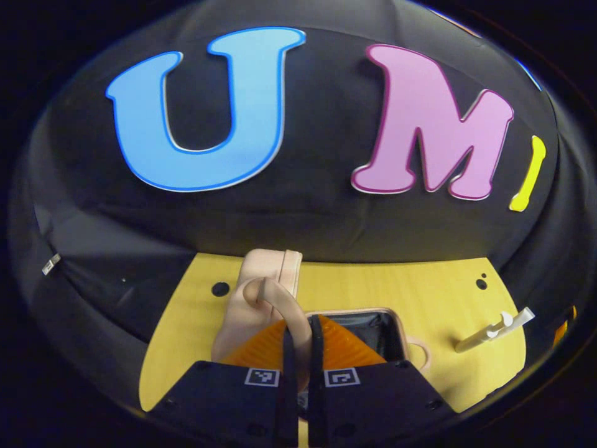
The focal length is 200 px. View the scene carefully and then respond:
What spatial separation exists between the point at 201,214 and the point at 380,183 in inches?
14.24

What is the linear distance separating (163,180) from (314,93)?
0.975ft

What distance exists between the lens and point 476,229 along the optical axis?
413mm

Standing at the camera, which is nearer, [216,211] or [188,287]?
[216,211]

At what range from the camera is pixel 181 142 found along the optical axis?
0.249 metres

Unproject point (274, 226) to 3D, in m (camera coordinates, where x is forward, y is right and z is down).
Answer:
(0.423, -0.051, 0.005)

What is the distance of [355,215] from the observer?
38.8 cm

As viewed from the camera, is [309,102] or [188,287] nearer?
[309,102]

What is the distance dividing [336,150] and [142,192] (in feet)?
1.350

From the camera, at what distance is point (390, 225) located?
0.413 metres

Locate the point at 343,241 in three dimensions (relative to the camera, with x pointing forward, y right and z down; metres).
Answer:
(0.465, 0.106, 0.046)

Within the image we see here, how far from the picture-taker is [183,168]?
282 mm

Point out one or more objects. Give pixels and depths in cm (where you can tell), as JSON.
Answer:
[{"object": "yellow wooden table", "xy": [355, 287], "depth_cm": 53.2}, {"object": "white pump bottle", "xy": [490, 331]}]

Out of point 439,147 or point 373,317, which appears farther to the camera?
point 373,317

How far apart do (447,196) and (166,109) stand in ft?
1.775

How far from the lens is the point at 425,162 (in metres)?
0.281

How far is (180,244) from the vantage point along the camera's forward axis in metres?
0.527

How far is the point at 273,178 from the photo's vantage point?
1.054 ft
